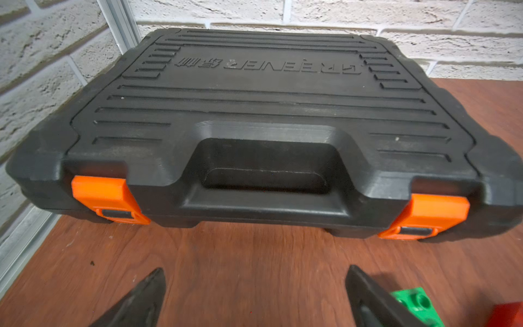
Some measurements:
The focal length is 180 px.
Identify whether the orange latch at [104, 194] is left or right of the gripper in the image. left
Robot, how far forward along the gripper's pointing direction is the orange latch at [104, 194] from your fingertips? 36 millimetres
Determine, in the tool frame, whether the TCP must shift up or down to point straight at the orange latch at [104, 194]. up
